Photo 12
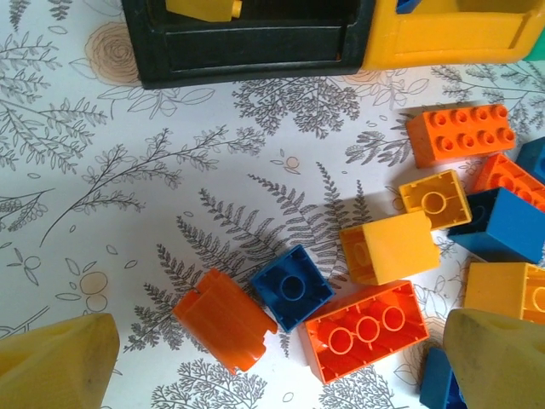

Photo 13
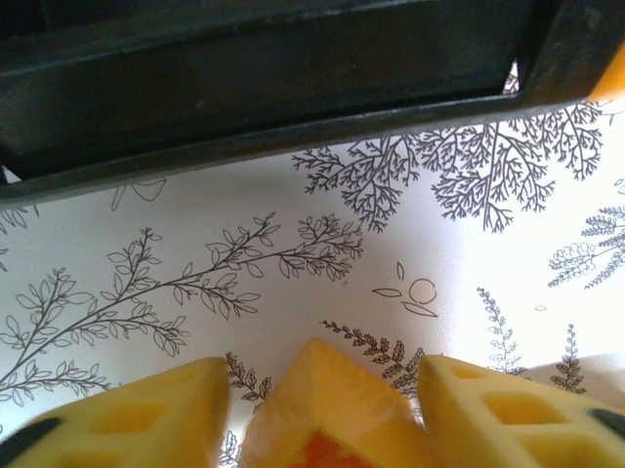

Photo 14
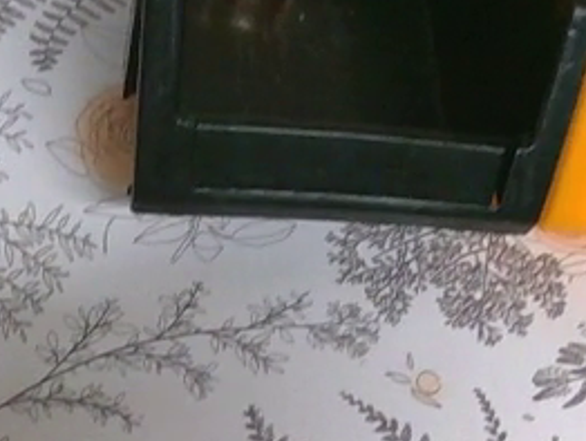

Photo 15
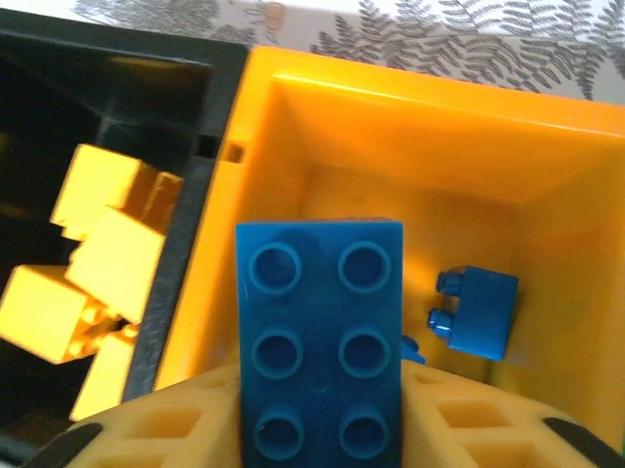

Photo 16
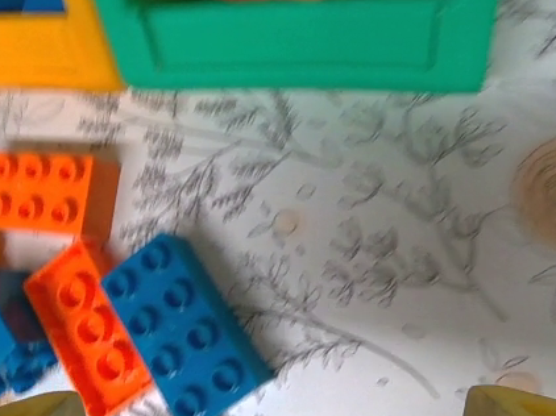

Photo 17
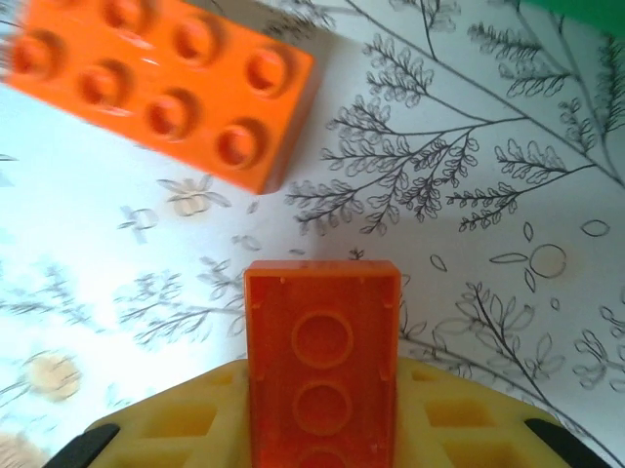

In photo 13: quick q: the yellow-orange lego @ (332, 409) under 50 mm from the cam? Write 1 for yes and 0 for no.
0
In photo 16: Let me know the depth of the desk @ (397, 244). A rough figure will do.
178 mm.
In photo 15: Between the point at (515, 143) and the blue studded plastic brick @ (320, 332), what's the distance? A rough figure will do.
85 mm.
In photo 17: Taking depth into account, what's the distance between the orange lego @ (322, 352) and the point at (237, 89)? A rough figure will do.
59 mm.
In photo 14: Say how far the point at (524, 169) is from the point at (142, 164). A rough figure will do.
108 mm.
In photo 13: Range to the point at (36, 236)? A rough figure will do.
100 mm.
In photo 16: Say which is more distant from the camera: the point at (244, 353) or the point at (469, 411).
The point at (244, 353).
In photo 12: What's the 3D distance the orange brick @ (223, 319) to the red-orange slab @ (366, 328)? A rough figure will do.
77 mm.
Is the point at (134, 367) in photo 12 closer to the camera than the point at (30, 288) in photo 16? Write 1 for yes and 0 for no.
1
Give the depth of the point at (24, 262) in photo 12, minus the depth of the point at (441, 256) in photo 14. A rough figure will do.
-123 mm.
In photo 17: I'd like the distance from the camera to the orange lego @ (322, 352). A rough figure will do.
83 mm.
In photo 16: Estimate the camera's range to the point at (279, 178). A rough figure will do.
194 mm.
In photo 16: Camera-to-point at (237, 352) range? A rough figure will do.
166 mm.
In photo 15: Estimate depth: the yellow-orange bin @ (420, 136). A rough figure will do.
125 mm.
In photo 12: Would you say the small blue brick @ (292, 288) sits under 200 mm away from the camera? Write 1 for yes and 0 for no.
1
